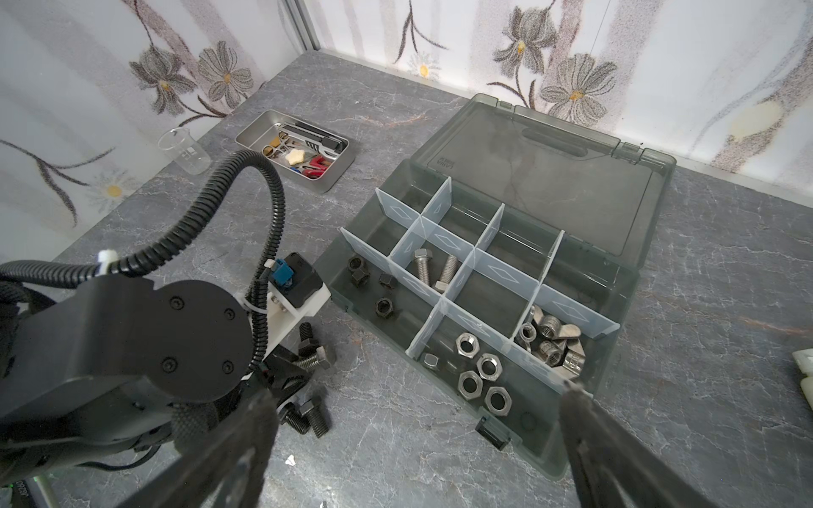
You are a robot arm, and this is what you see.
Input: Which is nearer the fingertip pads, the thick silver screw near column 421, row 255 or the dark grey organizer box near column 512, row 175?
Output: The thick silver screw
